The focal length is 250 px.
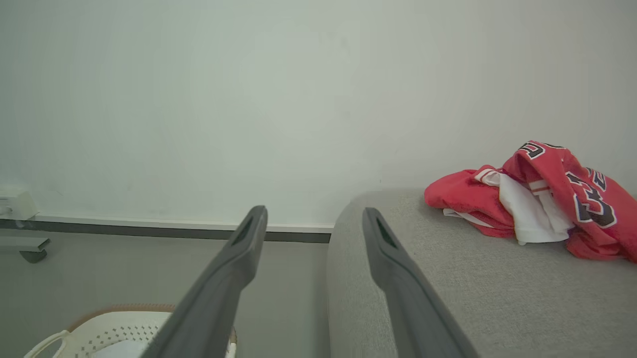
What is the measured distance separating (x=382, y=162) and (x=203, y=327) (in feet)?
2.286

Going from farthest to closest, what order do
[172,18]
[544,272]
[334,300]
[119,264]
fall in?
[119,264] > [172,18] > [334,300] > [544,272]

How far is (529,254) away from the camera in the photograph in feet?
0.931

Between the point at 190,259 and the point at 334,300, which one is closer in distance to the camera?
the point at 334,300

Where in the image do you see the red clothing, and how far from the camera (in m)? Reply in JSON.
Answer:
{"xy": [537, 199], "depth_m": 0.294}

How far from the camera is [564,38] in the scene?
20.89 inches

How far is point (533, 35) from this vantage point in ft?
1.748

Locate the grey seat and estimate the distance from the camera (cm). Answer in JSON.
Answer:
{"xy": [473, 288], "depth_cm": 25.4}

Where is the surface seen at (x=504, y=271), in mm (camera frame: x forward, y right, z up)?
(267, 213, -84)

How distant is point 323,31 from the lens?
0.544 meters

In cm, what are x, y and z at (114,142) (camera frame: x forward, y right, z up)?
(66.6, -57.1, 15.6)

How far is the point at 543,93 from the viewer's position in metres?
0.599

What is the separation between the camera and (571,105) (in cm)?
61.1

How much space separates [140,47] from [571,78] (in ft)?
3.516

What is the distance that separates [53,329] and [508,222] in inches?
36.51

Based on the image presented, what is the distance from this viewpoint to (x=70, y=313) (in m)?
0.562

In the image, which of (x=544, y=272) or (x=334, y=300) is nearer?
(x=544, y=272)

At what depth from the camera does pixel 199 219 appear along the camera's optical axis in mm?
799

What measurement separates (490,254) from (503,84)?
21.06 inches
